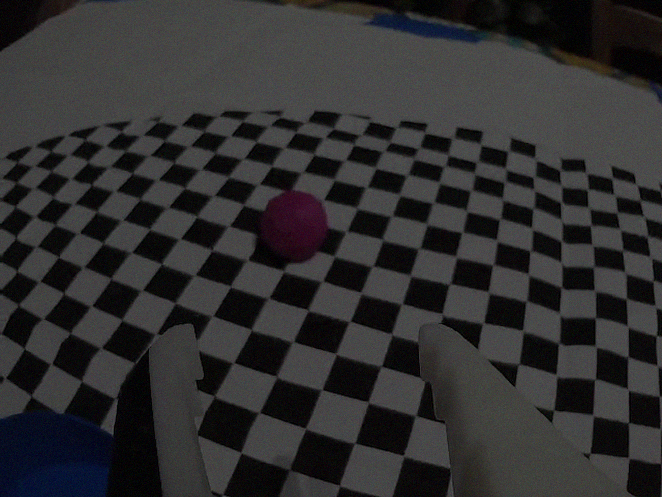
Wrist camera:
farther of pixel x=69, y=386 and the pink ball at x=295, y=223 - the pink ball at x=295, y=223
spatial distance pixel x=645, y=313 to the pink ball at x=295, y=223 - 19.3 centimetres
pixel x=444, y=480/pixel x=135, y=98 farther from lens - pixel x=135, y=98
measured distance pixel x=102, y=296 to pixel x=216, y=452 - 10.4 centimetres
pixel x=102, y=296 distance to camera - 25.1 centimetres
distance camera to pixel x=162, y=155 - 34.2 centimetres
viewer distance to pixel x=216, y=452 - 20.1 centimetres
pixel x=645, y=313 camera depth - 27.8 centimetres
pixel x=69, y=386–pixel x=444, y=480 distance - 16.5 centimetres
